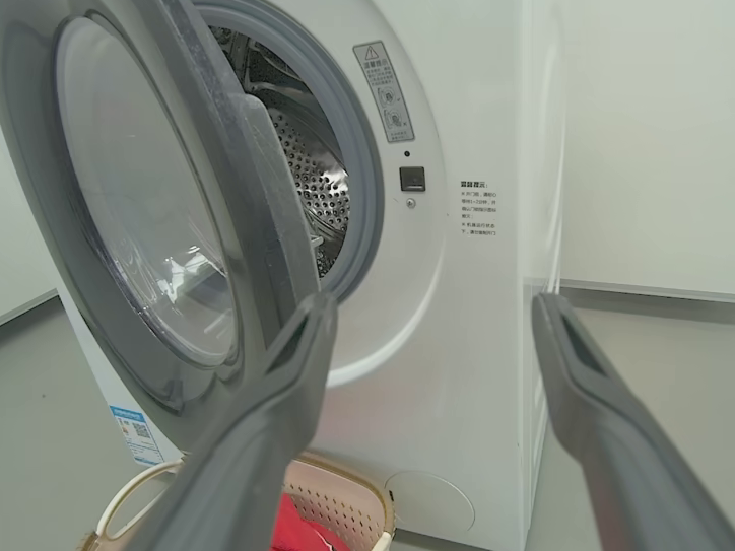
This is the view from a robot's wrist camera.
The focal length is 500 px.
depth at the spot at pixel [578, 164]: 0.907 meters.
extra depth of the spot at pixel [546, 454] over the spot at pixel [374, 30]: 0.323 meters.
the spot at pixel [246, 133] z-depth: 0.257 meters.
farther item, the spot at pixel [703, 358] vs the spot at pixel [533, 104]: The spot at pixel [703, 358].
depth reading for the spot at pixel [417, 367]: 0.488 meters.
